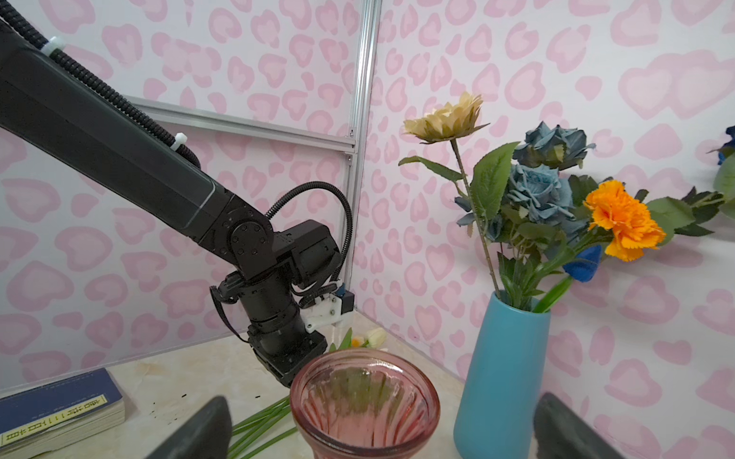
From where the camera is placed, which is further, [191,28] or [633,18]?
[191,28]

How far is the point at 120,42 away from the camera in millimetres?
530

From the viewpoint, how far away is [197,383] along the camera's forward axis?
51.5cm

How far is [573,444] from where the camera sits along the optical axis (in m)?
0.073

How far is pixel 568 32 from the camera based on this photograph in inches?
19.08

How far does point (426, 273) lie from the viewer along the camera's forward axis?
693 mm

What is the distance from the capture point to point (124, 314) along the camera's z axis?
1.999 feet

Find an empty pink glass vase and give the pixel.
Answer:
(365,418)

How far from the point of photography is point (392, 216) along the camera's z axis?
77.0 centimetres

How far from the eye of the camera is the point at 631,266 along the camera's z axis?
425 millimetres

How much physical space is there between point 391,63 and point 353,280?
20.67 inches

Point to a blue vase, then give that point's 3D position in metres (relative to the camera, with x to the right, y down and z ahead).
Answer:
[503, 389], at (0.167, 0.183, 0.384)

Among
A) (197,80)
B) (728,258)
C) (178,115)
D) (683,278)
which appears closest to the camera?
(728,258)

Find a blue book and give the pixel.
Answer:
[21,418]

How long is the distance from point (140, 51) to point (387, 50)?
19.48 inches

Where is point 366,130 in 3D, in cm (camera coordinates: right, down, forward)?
(-0.1, -23.8, 82.4)

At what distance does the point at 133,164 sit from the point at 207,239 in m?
0.082

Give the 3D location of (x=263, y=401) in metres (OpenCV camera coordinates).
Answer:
(-0.158, 0.246, 0.495)

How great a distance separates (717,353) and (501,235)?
282 millimetres

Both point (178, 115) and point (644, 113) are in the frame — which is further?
point (178, 115)
